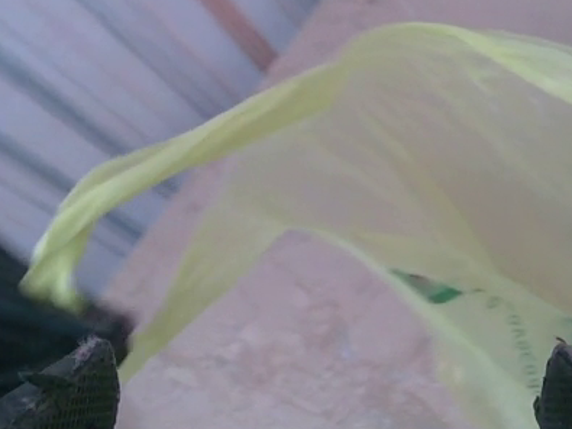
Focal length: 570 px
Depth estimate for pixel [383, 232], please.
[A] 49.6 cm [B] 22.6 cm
A

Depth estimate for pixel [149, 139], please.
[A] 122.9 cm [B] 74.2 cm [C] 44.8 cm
B

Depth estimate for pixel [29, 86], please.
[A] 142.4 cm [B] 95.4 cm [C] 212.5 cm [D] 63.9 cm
D

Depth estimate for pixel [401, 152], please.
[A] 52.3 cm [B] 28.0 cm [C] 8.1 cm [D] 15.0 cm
A

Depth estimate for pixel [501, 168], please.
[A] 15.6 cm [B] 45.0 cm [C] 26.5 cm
B

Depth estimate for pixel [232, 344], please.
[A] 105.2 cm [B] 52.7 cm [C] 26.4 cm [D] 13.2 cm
B

